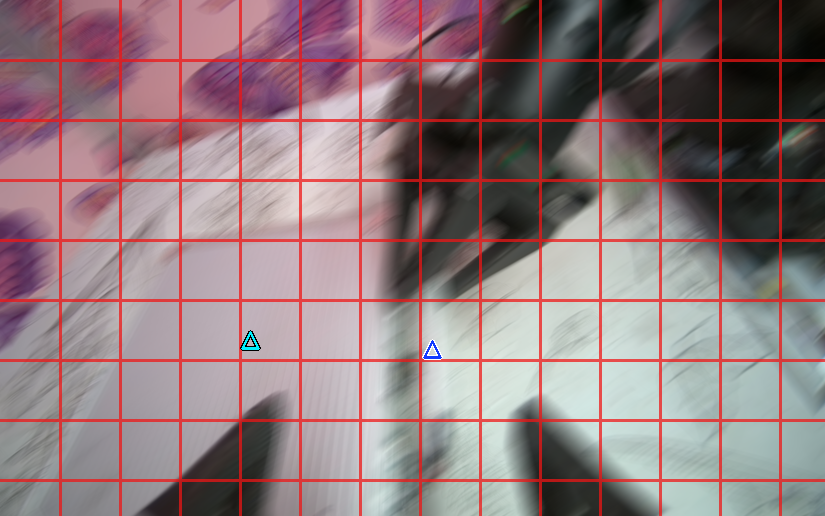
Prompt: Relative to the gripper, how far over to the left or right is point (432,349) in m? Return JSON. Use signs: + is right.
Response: {"right_m": 0.018}

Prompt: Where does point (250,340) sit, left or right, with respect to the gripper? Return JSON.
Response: {"estimate": "left"}

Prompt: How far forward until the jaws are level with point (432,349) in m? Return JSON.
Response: {"estimate_m": 0.053}

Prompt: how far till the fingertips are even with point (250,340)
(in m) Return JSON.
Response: {"estimate_m": 0.076}

